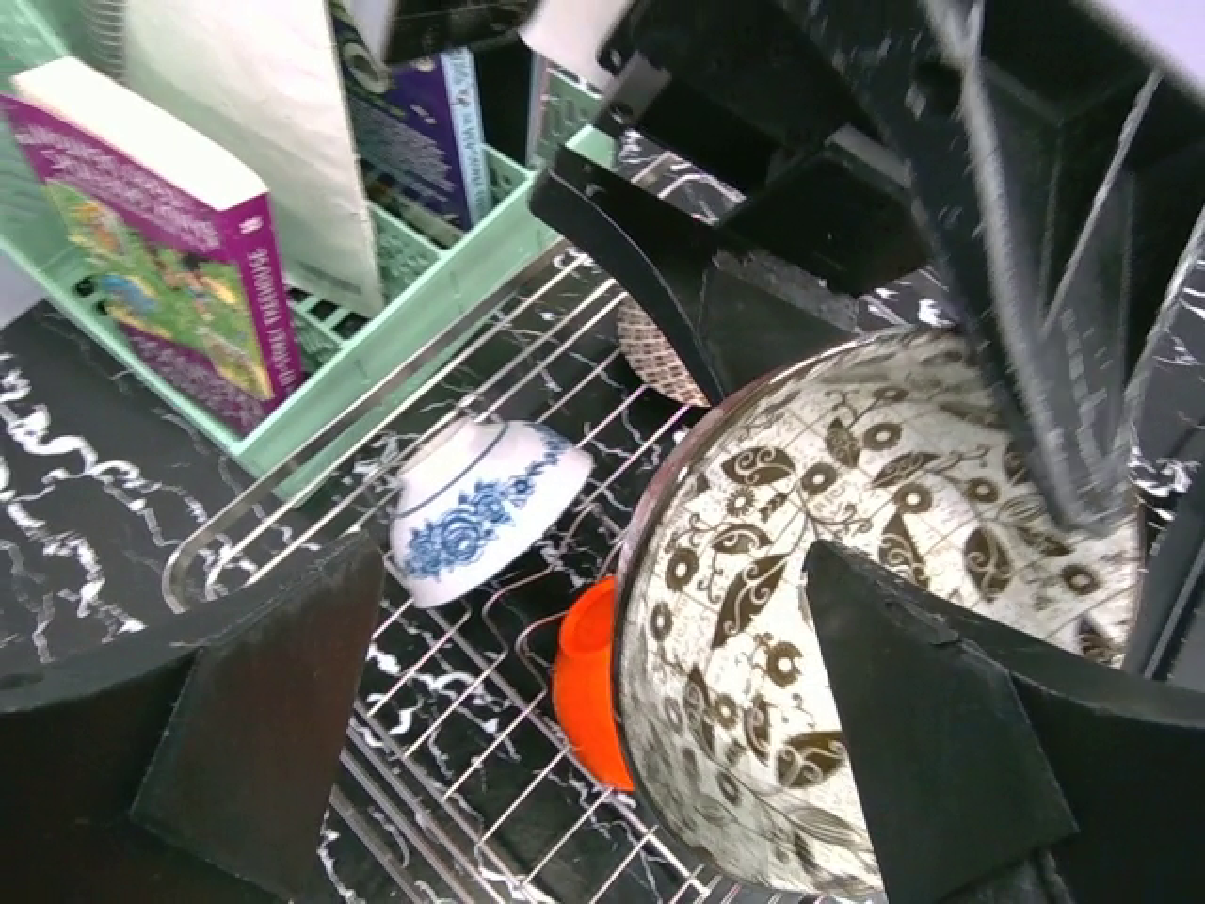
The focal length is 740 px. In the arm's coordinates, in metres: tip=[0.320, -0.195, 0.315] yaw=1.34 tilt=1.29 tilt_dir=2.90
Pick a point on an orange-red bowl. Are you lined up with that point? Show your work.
Orange-red bowl: at (584, 707)
Where the gripper would land if lowered vertically: (585, 685)
Offset right in the image ≈ 0.000 m
Offset up in the image ≈ -0.008 m
Image right, in the arm's axes = (cos(yaw), sin(yaw)) = (cos(1.34), sin(1.34)) = (0.229, 0.973)
Image up, in the arm's axes = (-sin(yaw), cos(yaw)) = (-0.973, 0.229)
Move = offset right · image right + offset up · image up = 0.000 · (0.229, 0.973) + (-0.008) · (-0.973, 0.229) = (0.008, -0.002) m
Target = tip + move = (0.320, -0.195) + (0.008, -0.002) = (0.328, -0.197) m
Length of the move = √(0.008² + (-0.002)²) = 0.008 m
Lined up (within 0.02 m)? 0.008 < 0.02, so yes
